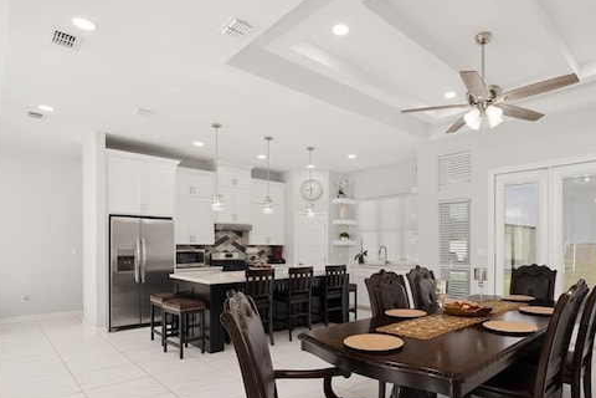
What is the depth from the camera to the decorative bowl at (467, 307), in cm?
266.0
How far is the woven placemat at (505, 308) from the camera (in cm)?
308.4
